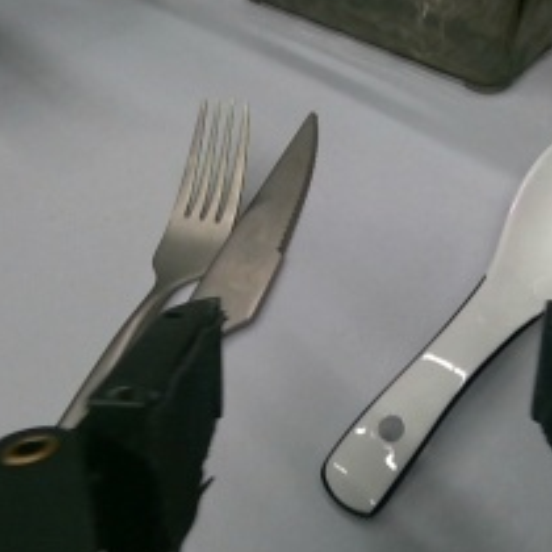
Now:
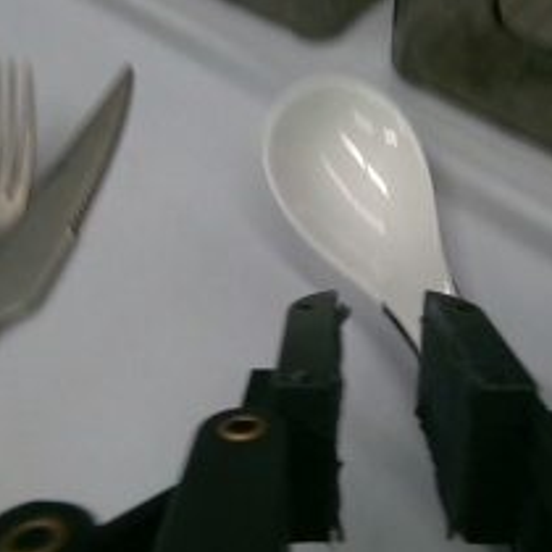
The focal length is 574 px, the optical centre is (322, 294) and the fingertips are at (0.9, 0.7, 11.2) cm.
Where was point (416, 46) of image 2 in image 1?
out of view
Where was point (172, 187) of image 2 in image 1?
[368, 218]
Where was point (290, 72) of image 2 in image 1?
[466, 118]
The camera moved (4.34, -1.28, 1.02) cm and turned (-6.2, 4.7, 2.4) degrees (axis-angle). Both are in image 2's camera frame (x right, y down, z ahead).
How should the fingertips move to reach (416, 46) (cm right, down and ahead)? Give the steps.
Same point in image 1: out of view, so can't triangulate
Depth ≈ 17.1 cm
Right of the camera = (x - centre x) × depth / focal length = (416 - 322) × 17.1 / 574 = 2.8 cm
Down from the camera = (y - centre y) × depth / focal length = (46 - 294) × 17.1 / 574 = -7.4 cm
From the fingertips = (right, down, depth) - fingertips = (2.8, -7.4, 17.1) - (0.9, 0.7, 11.2) = (1.9, -8.1, 5.9) cm
Between the fingers? no
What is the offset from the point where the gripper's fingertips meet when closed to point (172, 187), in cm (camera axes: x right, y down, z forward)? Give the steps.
Same point in image 1: (368, 218)
Lens distortion: small
With the camera's turn undone = (368, 218) rotated by (6.2, -4.7, -2.4) degrees = (317, 153)
Disparity in x = 317 - 172 = 145 px
Pixels from centre = 317 - 322 = -5 px
Depth = (focal length × move right - pixels from centre × move ahead) / disparity = (574 × 4.34 - (-5) × 1.02) / 145 = (2491.16 - (-5.1)) / 145 = 2496.26 / 145 = 17.2 cm
Right of the camera = (x - centre x) × depth / focal length = (172 - 322) × 17.2 / 574 = -4.5 cm
Down from the camera = (y - centre y) × depth / focal length = (187 - 294) × 17.2 / 574 = -3.2 cm
From the fingertips = (right, down, depth) - fingertips = (-4.5, -3.2, 17.2) - (0.9, 0.7, 11.2) = (-5.4, -3.9, 6.0) cm
Between the fingers? no
